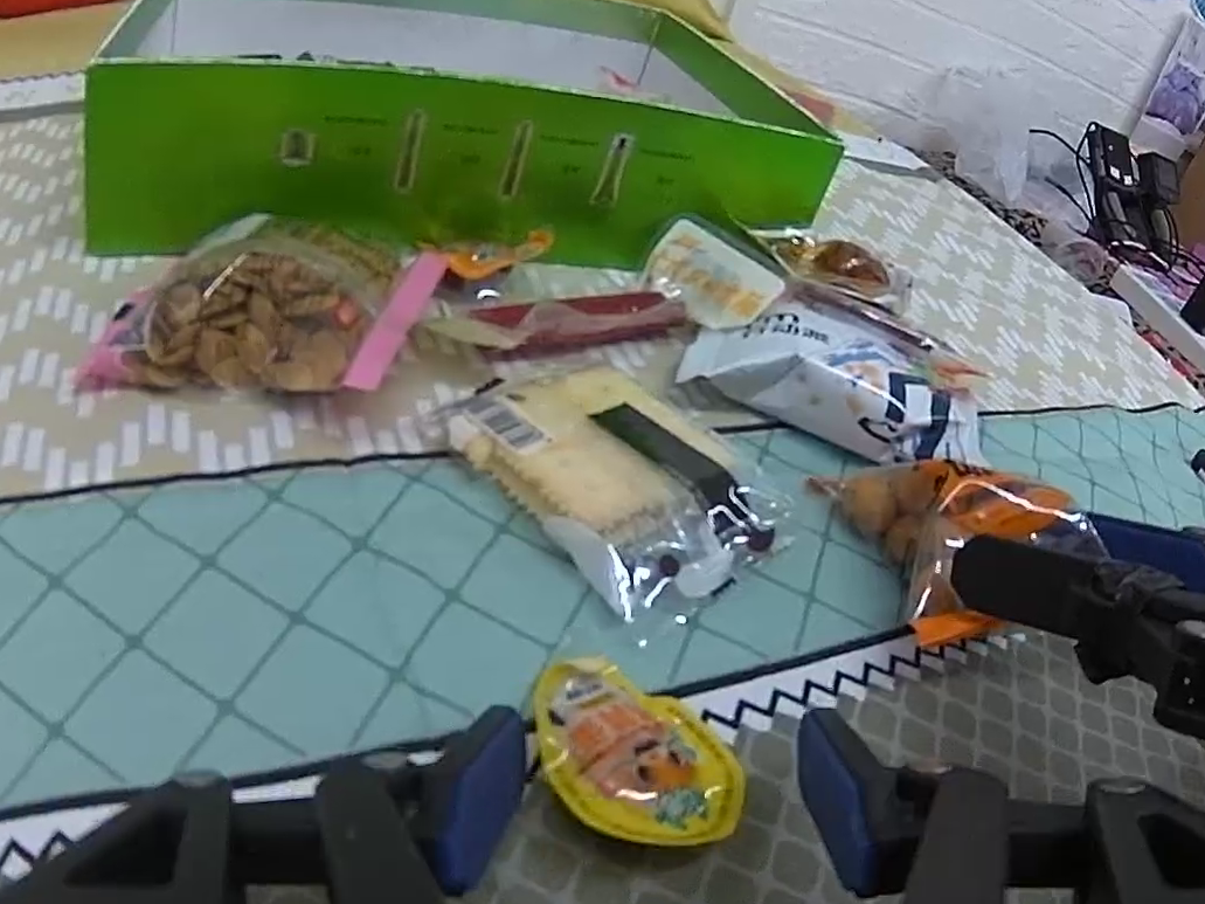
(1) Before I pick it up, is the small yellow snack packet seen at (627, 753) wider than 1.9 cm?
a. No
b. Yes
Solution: b.
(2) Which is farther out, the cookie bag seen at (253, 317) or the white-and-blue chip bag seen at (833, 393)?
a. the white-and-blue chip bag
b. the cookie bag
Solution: a.
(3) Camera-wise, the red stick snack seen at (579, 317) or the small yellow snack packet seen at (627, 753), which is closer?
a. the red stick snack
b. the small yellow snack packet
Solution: b.
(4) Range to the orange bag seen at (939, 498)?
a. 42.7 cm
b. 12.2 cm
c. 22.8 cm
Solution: c.
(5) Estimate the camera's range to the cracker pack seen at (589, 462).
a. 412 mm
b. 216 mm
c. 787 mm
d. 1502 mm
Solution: b.
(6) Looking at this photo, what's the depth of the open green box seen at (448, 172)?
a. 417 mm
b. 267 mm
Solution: b.
